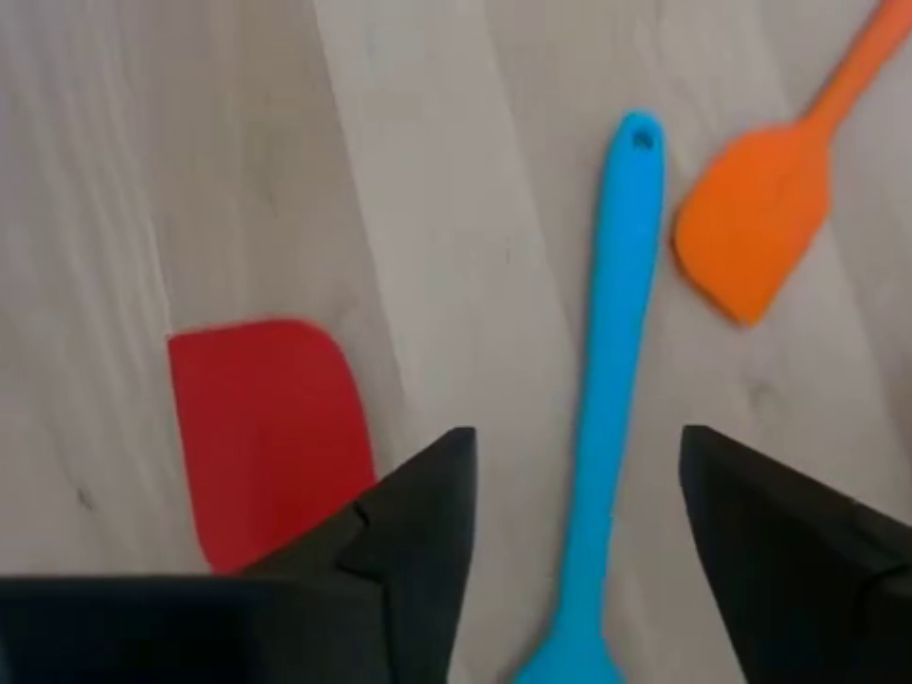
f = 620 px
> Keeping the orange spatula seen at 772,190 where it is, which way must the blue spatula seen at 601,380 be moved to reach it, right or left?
right
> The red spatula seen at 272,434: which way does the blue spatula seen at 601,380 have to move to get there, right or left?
left
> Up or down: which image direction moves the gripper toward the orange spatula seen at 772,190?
up
